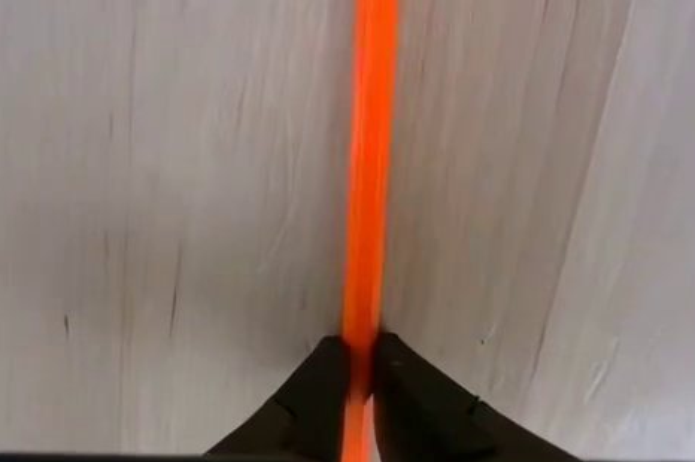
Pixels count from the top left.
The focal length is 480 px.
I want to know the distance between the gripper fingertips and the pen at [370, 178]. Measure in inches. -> Around 1.6 inches.
